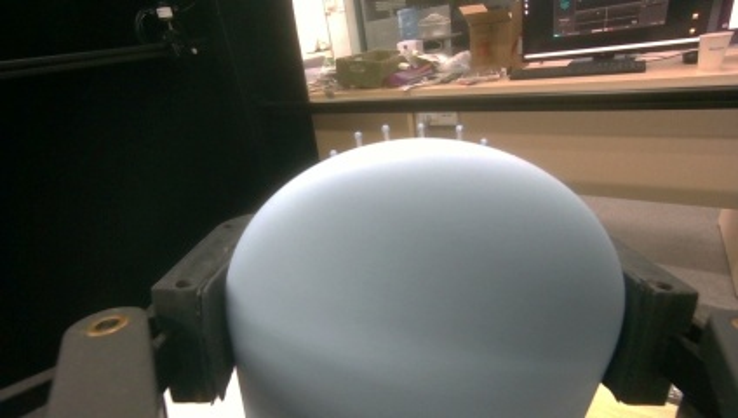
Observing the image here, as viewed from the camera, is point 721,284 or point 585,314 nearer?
point 585,314

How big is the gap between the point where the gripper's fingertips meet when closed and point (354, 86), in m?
1.82

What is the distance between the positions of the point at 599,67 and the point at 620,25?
22.9 cm

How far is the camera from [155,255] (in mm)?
1276

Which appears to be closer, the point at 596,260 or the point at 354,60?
the point at 596,260

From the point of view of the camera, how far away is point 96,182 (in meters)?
1.12

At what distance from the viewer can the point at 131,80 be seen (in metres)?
1.15

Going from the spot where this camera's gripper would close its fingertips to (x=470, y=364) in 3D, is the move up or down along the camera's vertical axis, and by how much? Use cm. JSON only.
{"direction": "down", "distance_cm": 2.1}

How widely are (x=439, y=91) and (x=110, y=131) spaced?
980 millimetres

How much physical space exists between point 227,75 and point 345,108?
43.8 centimetres

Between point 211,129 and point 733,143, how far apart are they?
1.72m

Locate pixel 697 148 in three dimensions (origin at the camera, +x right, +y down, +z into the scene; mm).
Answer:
(1080, -197, 1234)

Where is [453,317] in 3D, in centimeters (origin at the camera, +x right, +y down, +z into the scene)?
(1.5, 1.9, 6.6)

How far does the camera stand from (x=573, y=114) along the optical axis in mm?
1374

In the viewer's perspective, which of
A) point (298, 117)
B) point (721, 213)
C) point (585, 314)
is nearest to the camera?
point (585, 314)

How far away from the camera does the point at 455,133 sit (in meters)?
1.63

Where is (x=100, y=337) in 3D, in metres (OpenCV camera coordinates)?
(-0.044, 0.021, 0.062)

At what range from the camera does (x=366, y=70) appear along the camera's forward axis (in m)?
1.77

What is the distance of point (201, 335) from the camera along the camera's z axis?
7.0 cm

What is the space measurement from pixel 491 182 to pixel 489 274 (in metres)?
0.02

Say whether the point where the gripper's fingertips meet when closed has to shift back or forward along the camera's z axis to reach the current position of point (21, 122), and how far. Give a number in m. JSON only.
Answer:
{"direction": "forward", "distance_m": 0.848}

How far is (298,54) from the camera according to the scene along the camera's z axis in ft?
4.25

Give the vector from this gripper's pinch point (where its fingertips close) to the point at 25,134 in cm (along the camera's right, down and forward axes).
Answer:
(-89.4, -19.7, 85.7)

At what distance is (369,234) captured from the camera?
0.07 metres

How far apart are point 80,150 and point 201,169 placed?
0.36 m

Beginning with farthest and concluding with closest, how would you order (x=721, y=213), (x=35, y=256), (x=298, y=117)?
(x=721, y=213)
(x=298, y=117)
(x=35, y=256)

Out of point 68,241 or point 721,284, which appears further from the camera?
point 721,284
